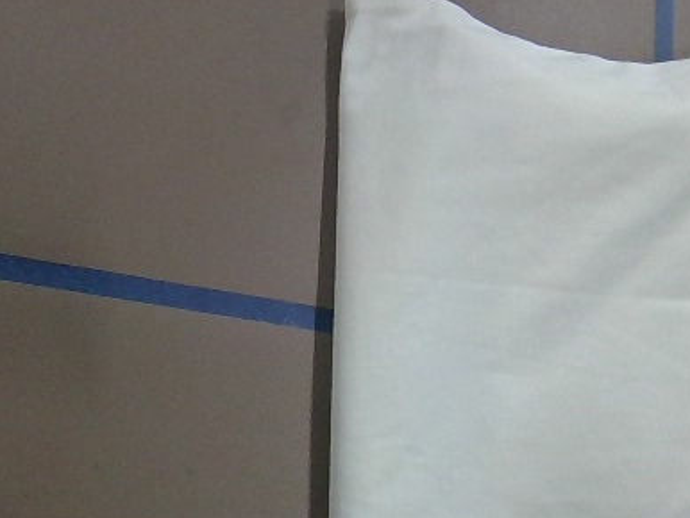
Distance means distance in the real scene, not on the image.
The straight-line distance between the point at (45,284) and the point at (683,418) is 27.3 cm.
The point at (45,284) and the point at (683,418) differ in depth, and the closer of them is the point at (45,284).
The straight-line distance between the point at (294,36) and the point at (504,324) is 15.2 cm.
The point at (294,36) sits 36.4 cm from the camera.
